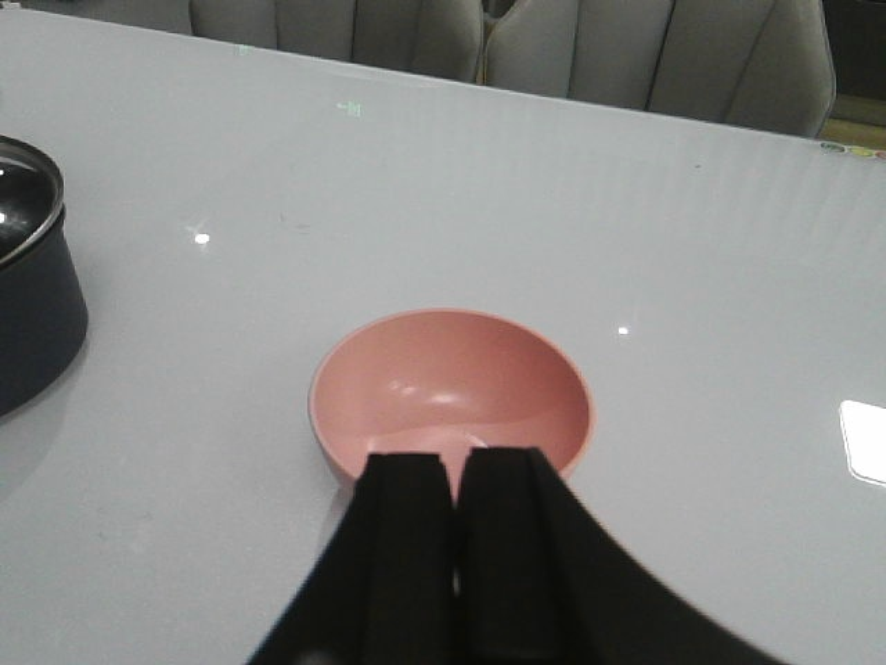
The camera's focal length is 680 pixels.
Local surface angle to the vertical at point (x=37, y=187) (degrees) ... 22
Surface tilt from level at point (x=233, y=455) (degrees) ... 0
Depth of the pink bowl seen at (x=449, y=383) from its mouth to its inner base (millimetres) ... 51
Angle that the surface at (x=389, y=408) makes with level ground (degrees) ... 44
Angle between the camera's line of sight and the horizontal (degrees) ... 39
